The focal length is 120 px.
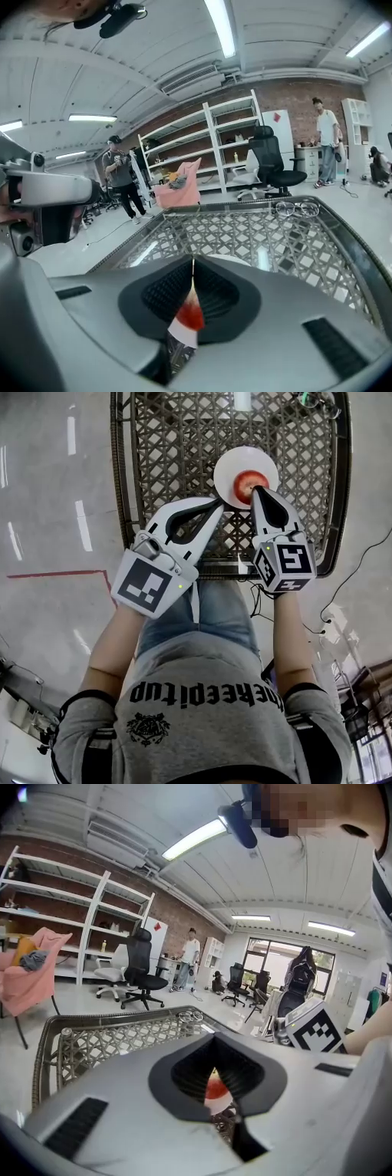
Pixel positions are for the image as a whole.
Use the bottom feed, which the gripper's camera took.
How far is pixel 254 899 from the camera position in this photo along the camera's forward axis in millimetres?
2124

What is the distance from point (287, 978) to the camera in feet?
3.74

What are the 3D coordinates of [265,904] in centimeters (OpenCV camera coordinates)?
(155.3, -173.0, 202.7)

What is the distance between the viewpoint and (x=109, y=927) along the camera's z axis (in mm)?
1664

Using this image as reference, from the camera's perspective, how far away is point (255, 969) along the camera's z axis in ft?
12.26

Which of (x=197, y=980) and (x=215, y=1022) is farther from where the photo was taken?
(x=197, y=980)

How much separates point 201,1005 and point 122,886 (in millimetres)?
2532

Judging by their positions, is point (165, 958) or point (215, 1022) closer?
point (215, 1022)

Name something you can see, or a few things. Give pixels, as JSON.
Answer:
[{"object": "apple", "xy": [215, 1088]}]

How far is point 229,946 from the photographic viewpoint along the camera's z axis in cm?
418.0

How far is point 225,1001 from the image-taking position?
2.81 metres

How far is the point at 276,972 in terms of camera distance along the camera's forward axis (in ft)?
10.86

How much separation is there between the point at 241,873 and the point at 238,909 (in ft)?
4.57

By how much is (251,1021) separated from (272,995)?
0.74m

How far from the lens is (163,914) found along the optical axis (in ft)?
8.44

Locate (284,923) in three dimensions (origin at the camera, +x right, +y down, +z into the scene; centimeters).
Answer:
(253.1, -165.7, 252.2)

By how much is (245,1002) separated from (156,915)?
10.890 feet
